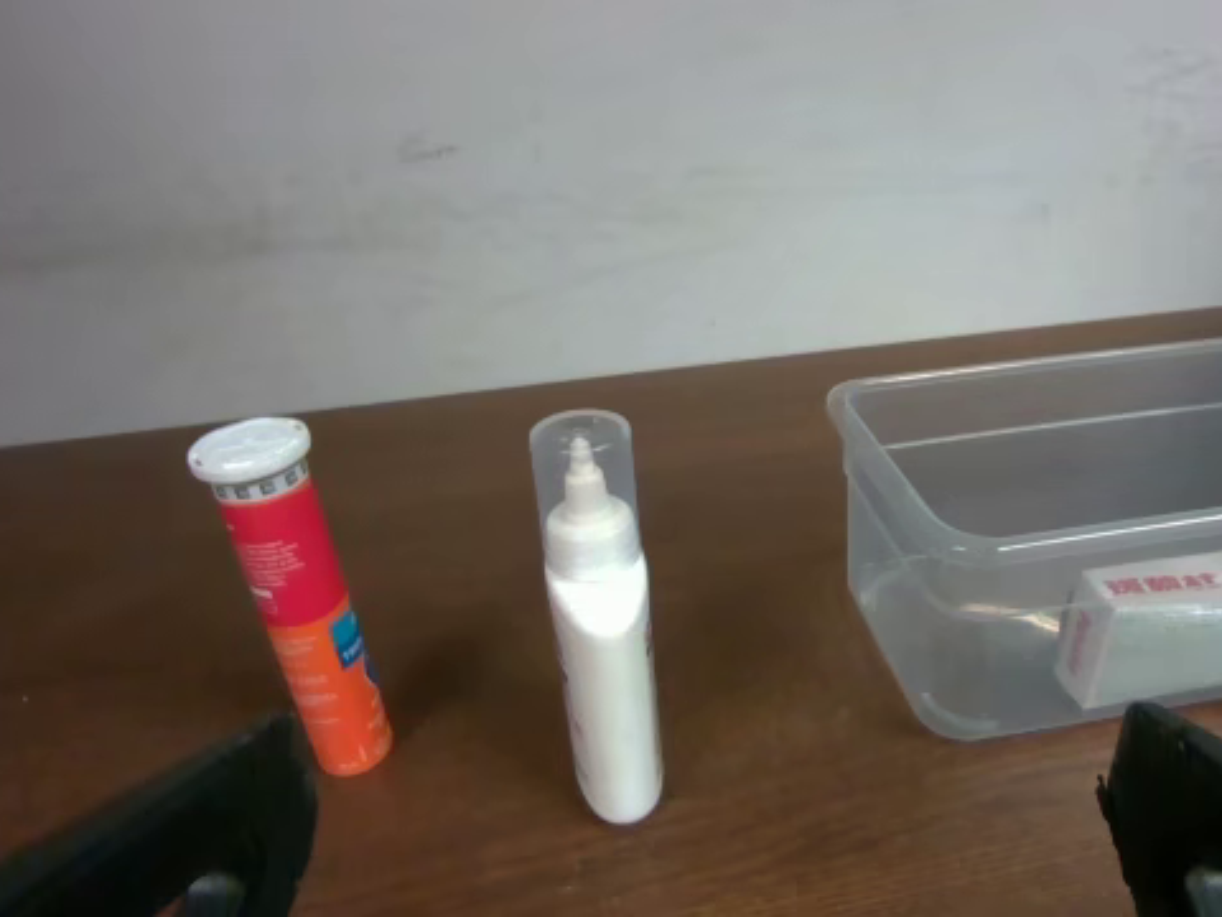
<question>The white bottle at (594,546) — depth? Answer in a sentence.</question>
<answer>I'd say 23.9 cm.</answer>
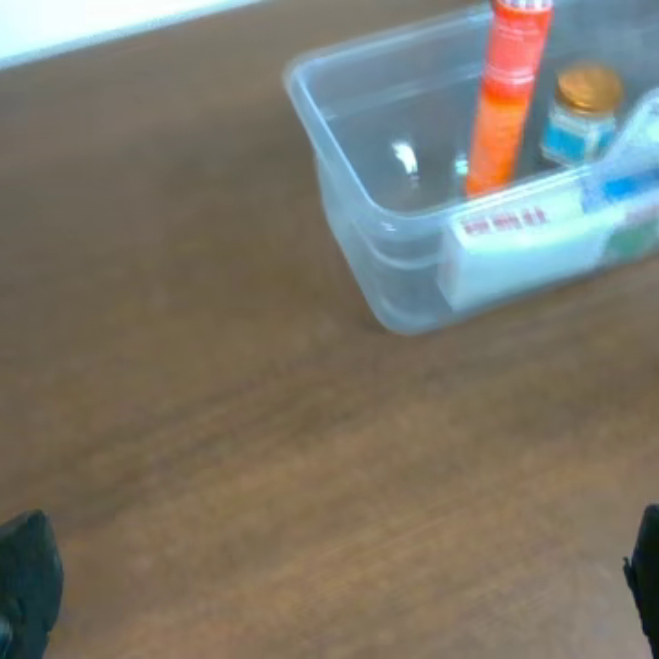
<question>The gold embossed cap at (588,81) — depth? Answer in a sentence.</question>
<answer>I'd say 36.5 cm.</answer>
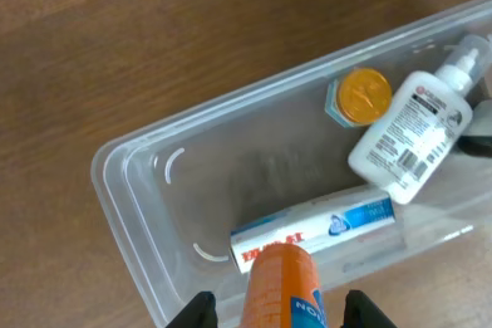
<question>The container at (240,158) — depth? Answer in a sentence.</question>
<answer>I'd say 34.2 cm.</answer>
